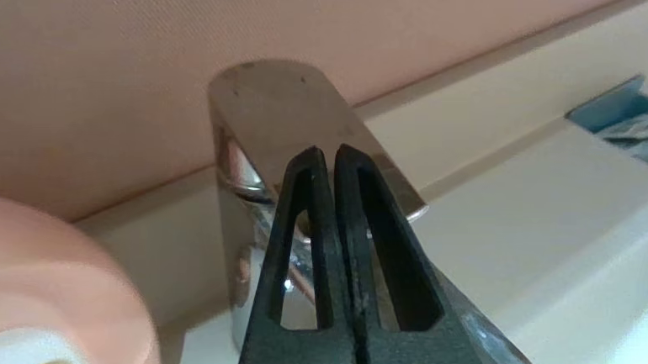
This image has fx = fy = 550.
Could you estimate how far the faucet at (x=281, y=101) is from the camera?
Seen from the camera, the faucet at (x=281, y=101) lies at a depth of 16.9 cm.
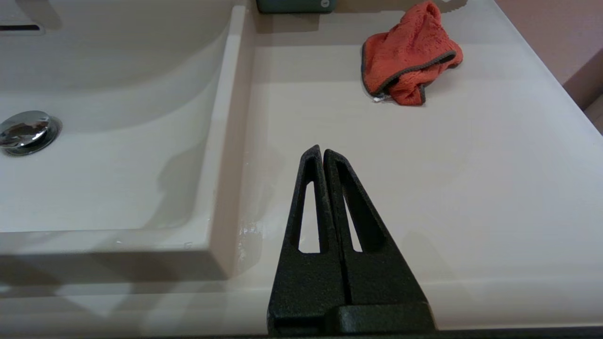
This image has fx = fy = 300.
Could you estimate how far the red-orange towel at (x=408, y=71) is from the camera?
Seen from the camera, the red-orange towel at (x=408, y=71) lies at a depth of 31.9 cm.
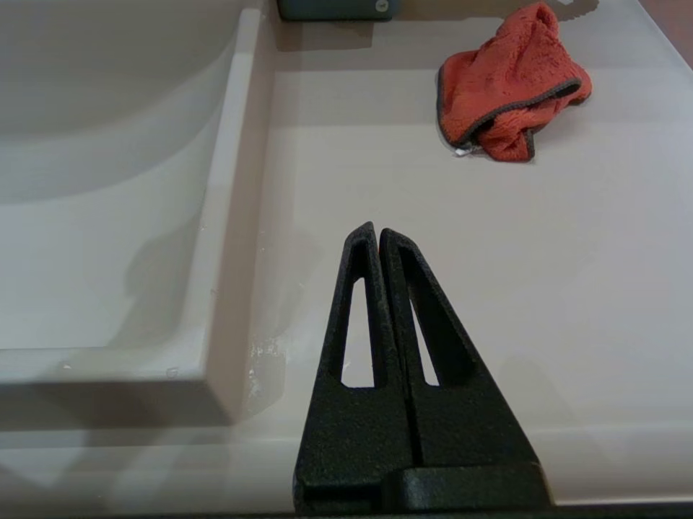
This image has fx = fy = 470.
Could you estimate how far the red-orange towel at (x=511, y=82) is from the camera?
Seen from the camera, the red-orange towel at (x=511, y=82) lies at a depth of 34.2 cm.
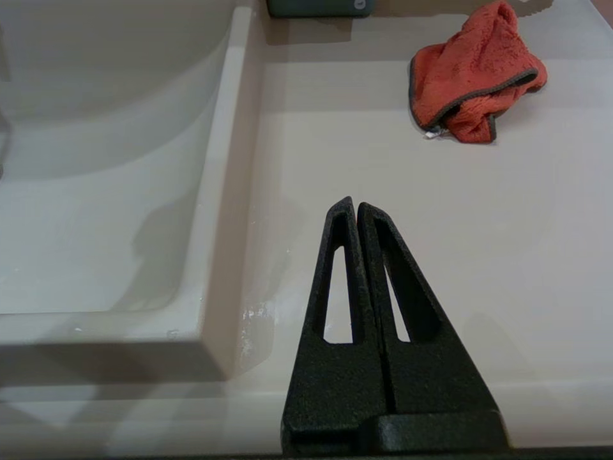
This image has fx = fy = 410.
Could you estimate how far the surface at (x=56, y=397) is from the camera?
Seen from the camera, the surface at (x=56, y=397) lies at a depth of 23.5 cm.
